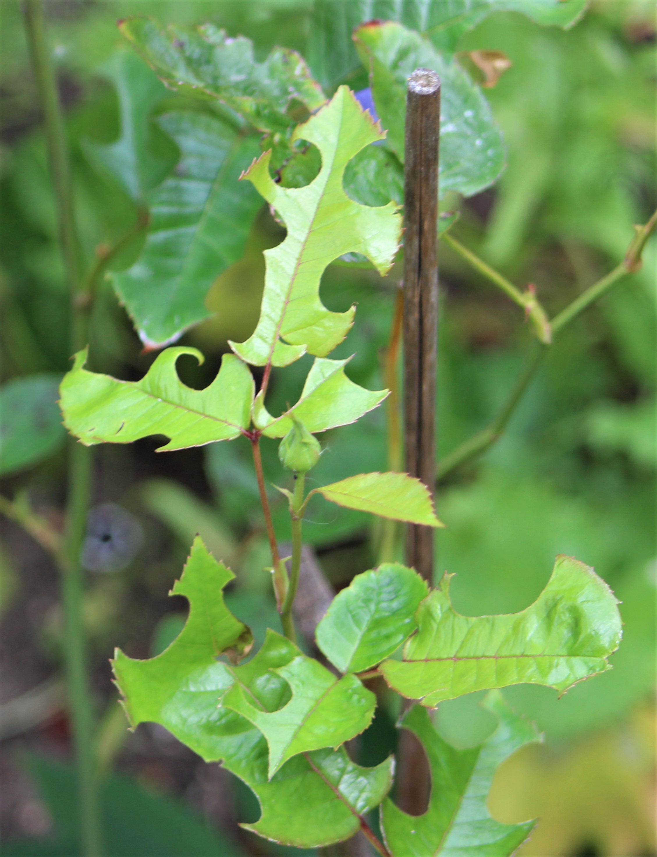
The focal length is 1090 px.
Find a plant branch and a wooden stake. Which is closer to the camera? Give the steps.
Plant branch: pixel (269, 528), depth ≈ 21.7 cm
Wooden stake: pixel (417, 367), depth ≈ 26.8 cm
Compare the depths: 21.7 < 26.8
Closer to the camera: plant branch
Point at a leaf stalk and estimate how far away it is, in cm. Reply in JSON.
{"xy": [296, 555], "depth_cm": 21.6}
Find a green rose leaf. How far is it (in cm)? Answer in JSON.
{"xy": [317, 238], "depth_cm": 22.4}
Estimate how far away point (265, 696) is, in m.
0.227
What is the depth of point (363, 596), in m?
0.225
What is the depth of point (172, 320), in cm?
29.9
